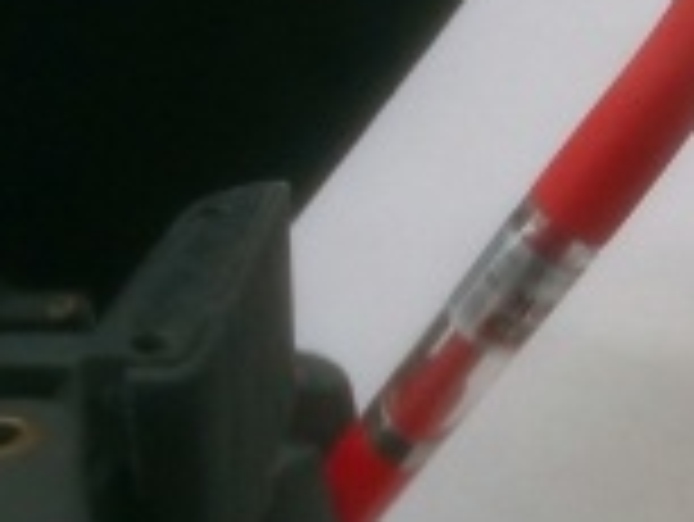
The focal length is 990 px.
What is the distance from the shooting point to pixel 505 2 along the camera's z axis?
1.667 feet

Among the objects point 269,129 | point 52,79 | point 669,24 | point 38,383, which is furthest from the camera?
point 269,129

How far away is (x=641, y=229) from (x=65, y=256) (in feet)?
3.52

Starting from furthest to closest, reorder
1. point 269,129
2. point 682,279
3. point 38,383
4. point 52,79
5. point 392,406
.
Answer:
point 269,129 → point 52,79 → point 682,279 → point 38,383 → point 392,406

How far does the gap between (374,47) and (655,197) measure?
3.592ft

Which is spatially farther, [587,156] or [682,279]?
[682,279]

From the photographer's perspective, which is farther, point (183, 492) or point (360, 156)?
point (360, 156)

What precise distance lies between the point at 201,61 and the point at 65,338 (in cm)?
113.9

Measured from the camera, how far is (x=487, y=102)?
1.462ft

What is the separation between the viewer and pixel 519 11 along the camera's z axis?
483 millimetres

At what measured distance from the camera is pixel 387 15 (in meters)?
1.35

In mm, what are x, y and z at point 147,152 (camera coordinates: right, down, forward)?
(-251, -141, 1282)

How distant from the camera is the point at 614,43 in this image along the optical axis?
0.38m

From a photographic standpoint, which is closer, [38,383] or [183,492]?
[183,492]

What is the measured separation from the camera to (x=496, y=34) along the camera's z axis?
0.49 m

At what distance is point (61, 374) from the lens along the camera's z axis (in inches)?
7.01

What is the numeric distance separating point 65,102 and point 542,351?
1.05 m

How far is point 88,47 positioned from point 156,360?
48.34 inches

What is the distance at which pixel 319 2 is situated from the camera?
131.4 cm

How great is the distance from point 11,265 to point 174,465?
124.6 centimetres

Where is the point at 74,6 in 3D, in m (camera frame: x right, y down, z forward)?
(-0.330, -0.312, 1.221)

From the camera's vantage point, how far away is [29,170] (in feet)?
4.07

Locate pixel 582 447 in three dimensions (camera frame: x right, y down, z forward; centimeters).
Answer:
(6.1, 4.8, 25.4)
